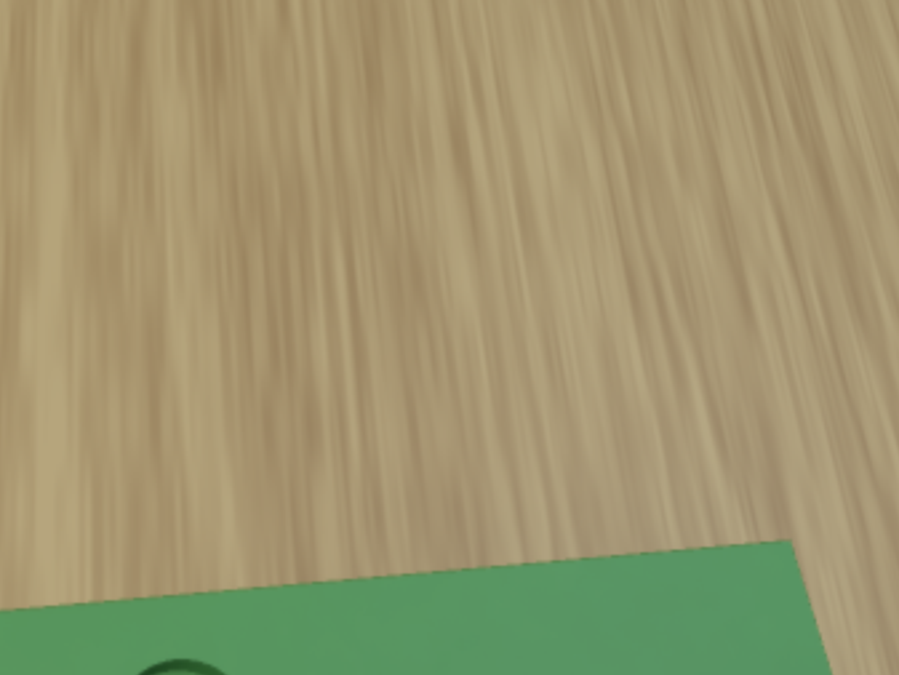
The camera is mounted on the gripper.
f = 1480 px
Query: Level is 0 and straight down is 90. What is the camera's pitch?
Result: approximately 55°
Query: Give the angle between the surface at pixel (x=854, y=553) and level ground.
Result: approximately 0°
